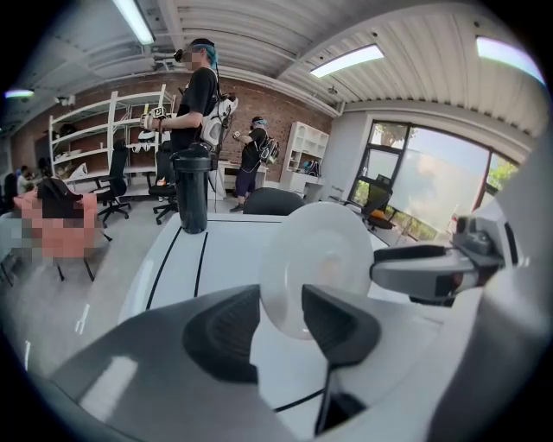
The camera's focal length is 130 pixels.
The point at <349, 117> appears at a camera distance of 102.0 inches.
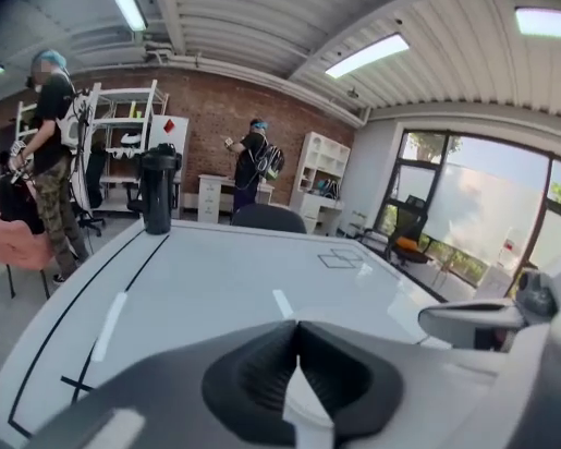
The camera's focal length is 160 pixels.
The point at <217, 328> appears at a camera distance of 7.2 inches.
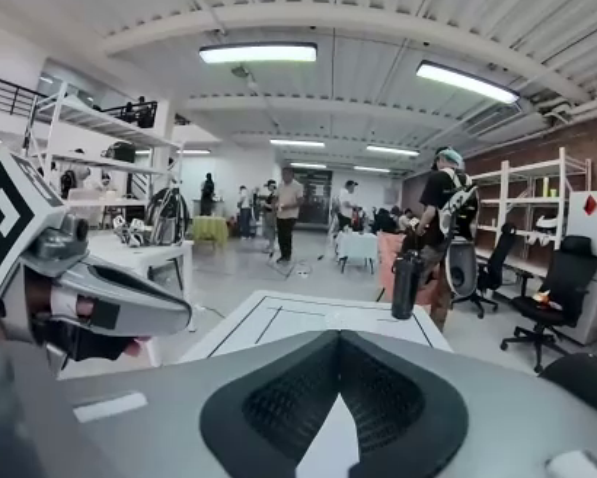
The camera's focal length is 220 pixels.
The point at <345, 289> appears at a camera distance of 114.8 inches.
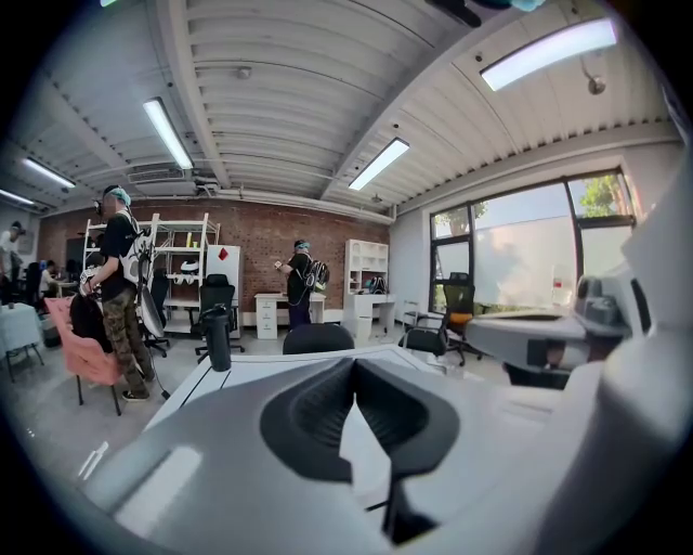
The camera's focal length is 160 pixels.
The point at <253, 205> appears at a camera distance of 109.9 inches.
